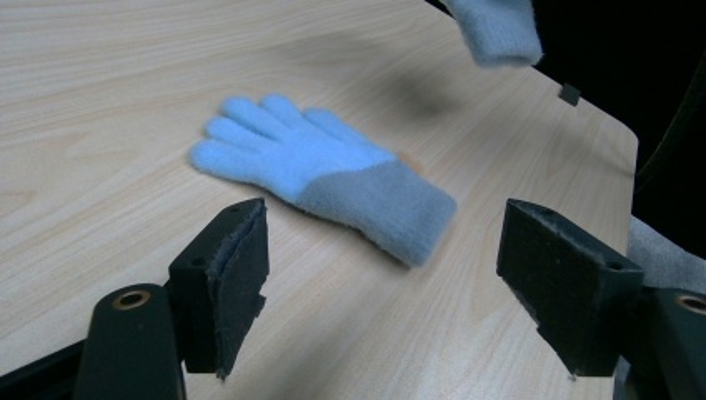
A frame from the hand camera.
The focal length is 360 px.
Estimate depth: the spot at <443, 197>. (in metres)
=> ~0.192 metres
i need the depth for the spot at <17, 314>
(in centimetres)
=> ~11.3 centimetres
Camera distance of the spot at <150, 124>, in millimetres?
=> ~181 millimetres
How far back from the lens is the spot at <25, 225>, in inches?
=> ~5.1 inches
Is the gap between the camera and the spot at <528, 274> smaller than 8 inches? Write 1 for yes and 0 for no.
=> 1
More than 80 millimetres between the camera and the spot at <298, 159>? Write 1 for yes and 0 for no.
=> 1
